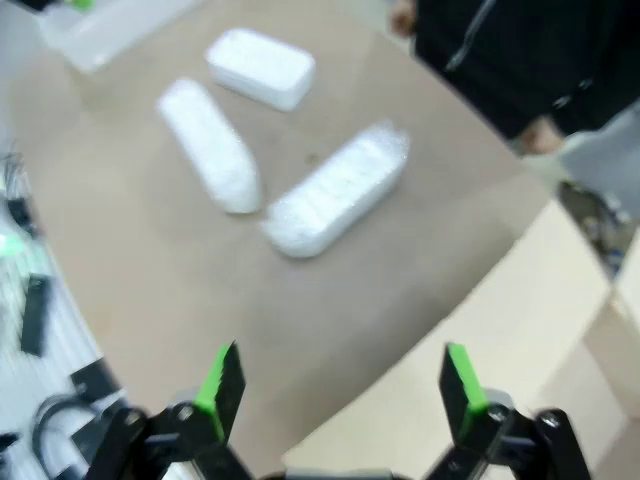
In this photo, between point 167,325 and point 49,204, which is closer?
point 167,325

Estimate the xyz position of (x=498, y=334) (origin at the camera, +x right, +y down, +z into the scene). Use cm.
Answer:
(14.8, 7.1, 27.0)

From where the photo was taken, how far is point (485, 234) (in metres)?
0.419

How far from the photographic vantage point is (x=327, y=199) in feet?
1.111

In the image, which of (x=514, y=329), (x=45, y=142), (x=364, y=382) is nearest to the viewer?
(x=514, y=329)

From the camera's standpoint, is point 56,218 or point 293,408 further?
point 56,218

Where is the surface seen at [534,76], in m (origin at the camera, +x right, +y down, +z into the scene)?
(0.336, -0.271, 0.452)

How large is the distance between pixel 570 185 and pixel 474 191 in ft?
4.825

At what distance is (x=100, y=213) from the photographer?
0.412 m

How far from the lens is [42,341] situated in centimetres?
49.2

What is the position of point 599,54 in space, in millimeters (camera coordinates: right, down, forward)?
(400, -279, 350)

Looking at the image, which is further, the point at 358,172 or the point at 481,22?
the point at 481,22

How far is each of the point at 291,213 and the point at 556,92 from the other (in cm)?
48.0

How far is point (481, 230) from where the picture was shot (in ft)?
1.379

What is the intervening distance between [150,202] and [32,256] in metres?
0.368

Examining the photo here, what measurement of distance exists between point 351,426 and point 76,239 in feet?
1.328

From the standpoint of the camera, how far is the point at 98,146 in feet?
1.431

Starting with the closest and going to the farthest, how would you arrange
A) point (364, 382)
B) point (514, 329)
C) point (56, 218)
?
point (514, 329) < point (364, 382) < point (56, 218)

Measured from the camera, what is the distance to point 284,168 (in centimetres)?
43.2

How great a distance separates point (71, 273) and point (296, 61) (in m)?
0.399

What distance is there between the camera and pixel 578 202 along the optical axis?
1.434 m

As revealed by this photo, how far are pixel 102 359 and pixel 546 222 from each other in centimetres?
63.3

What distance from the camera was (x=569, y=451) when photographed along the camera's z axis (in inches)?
2.61
